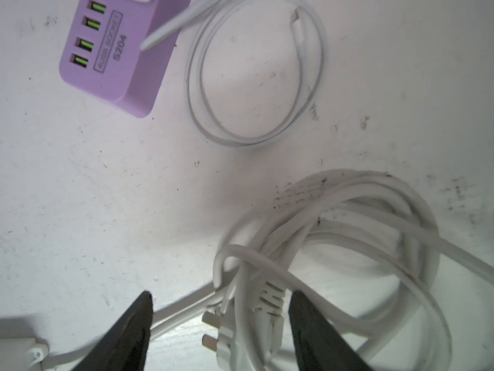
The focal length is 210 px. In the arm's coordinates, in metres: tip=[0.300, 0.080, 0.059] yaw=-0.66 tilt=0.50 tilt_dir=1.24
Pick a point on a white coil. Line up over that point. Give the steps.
White coil: at (344, 231)
Where the gripper would land: (233, 261)
Gap right in the picture ~ 0.071 m
Gap up in the picture ~ 0.021 m
Picture right, in the arm's axes = (cos(yaw), sin(yaw)) = (cos(-0.66), sin(-0.66)) = (0.790, -0.613)
Picture up, in the arm's axes = (-sin(yaw), cos(yaw)) = (0.613, 0.790)
Move = gap right * picture right + gap up * picture up = 0.071 * (0.790, -0.613) + 0.021 * (0.613, 0.790) = (0.069, -0.027) m
New position = tip + move = (0.300, 0.080) + (0.069, -0.027) = (0.369, 0.053) m
Distance to move = sqrt(0.069**2 + (-0.027)**2) = 0.074 m
Lined up already (within 0.02 m)? 0.074 >= 0.02, so no
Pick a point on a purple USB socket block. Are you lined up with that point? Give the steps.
Purple USB socket block: at (116, 54)
Where the gripper would land: (233, 261)
Gap right in the picture ~ -0.064 m
Gap up in the picture ~ 0.121 m
Picture right, in the arm's axes = (cos(yaw), sin(yaw)) = (cos(-0.66), sin(-0.66)) = (0.790, -0.613)
Picture up, in the arm's axes = (-sin(yaw), cos(yaw)) = (0.613, 0.790)
Move = gap right * picture right + gap up * picture up = -0.064 * (0.790, -0.613) + 0.121 * (0.613, 0.790) = (0.024, 0.135) m
New position = tip + move = (0.300, 0.080) + (0.024, 0.135) = (0.324, 0.215) m
Distance to move = sqrt(0.024**2 + 0.135**2) = 0.137 m
Lined up (within 0.02 m)? 0.137 >= 0.02, so no
